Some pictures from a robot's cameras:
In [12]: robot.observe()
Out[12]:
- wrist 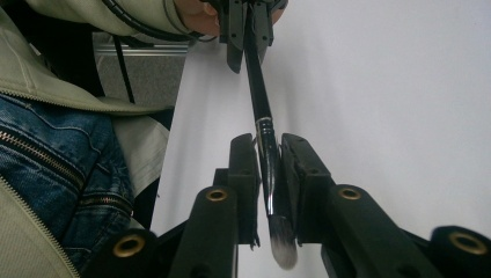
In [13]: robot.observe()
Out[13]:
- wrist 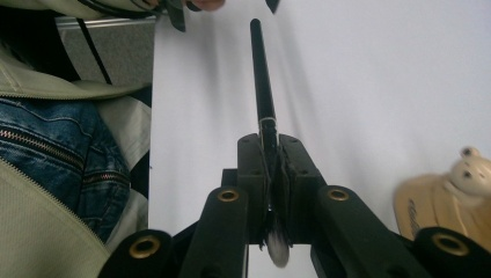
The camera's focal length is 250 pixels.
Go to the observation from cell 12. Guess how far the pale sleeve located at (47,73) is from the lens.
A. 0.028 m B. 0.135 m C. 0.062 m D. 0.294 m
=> D.
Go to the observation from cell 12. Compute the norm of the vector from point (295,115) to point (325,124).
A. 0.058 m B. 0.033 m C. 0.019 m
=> B.
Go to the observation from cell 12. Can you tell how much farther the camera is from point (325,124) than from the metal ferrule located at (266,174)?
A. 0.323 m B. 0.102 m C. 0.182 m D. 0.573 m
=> C.
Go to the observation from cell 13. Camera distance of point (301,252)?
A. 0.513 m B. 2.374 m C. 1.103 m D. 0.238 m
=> D.
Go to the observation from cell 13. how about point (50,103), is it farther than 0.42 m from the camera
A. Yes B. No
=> B.
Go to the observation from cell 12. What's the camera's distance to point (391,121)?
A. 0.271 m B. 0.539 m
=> A.
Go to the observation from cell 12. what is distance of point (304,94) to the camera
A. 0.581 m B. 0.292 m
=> B.
